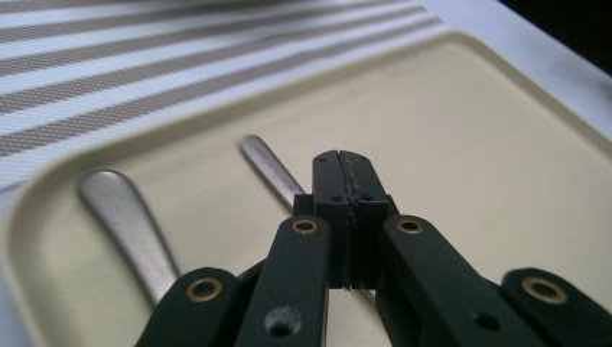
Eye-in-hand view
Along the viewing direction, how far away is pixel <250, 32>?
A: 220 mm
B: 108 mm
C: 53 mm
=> A: 220 mm
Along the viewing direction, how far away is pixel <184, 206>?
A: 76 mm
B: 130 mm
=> B: 130 mm
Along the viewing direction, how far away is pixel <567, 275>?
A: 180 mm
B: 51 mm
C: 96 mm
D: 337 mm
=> A: 180 mm
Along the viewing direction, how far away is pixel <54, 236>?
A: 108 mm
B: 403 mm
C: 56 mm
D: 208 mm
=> A: 108 mm
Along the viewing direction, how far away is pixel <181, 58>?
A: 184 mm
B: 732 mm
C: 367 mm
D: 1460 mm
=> A: 184 mm
